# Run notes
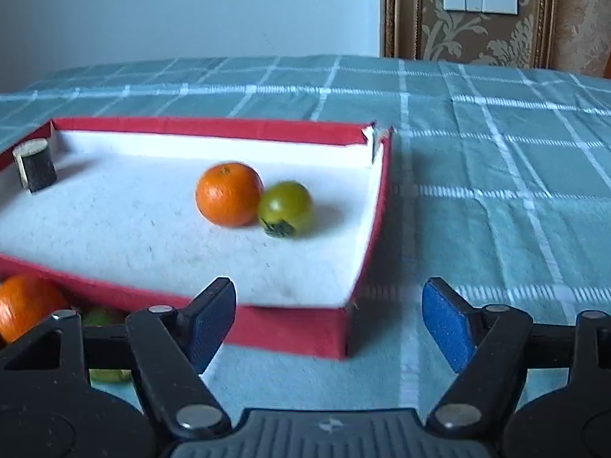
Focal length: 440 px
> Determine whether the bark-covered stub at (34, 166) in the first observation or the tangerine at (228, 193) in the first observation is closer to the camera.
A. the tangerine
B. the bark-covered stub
A. the tangerine
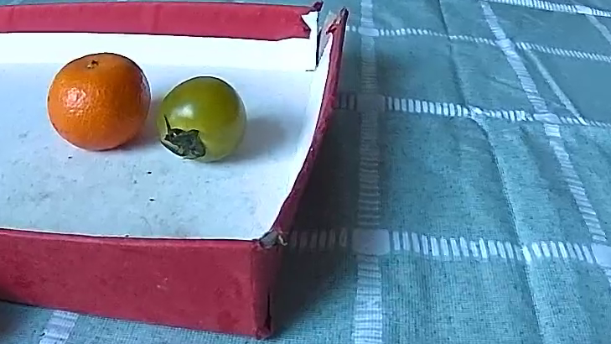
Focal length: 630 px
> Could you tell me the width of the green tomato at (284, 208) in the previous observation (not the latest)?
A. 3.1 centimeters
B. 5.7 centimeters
A. 3.1 centimeters
